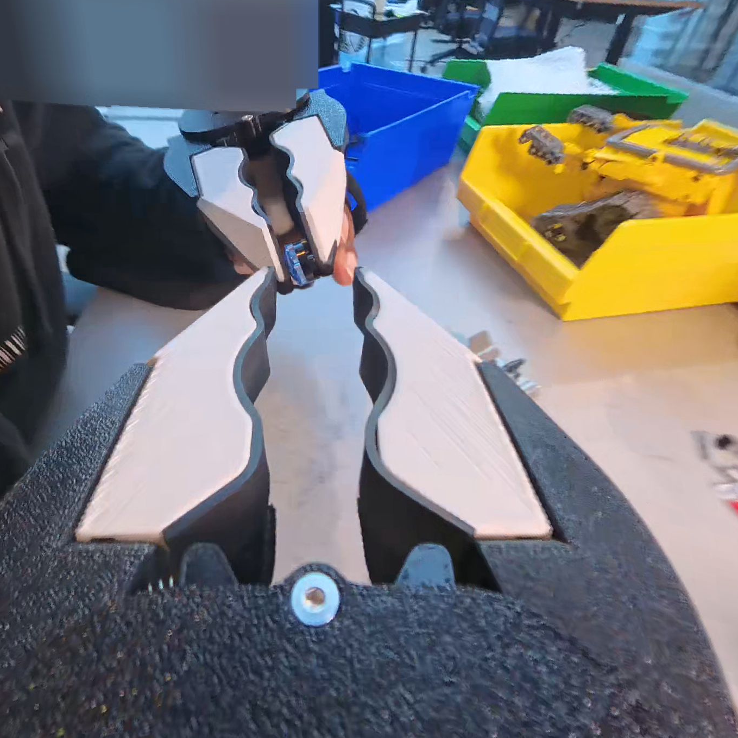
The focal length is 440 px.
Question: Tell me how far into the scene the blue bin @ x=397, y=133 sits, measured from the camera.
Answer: 446 mm

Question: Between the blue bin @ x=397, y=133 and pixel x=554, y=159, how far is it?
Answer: 157 mm

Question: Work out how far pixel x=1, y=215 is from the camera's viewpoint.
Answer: 224 mm

